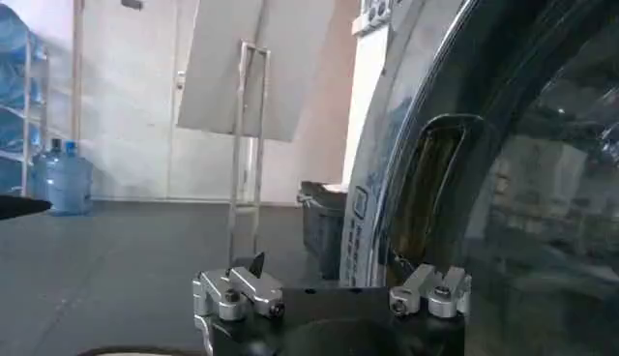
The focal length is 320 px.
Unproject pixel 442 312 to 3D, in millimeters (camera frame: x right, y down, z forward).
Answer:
(54, 53, 132)

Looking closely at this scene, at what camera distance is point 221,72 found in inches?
41.61

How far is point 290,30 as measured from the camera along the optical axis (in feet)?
3.737

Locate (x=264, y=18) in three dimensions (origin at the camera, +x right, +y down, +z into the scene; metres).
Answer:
(-0.165, -0.560, 1.079)

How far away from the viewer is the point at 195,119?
106.4cm

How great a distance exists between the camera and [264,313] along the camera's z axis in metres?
0.126

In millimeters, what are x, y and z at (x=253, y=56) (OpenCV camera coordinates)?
(-206, -444, 1112)

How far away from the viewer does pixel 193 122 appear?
41.93 inches

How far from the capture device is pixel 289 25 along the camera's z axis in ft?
3.713

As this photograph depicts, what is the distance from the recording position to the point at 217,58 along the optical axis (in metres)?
1.032

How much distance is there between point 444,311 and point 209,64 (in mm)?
1066

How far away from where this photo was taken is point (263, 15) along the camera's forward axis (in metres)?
1.074

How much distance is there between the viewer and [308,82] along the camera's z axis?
1.247m
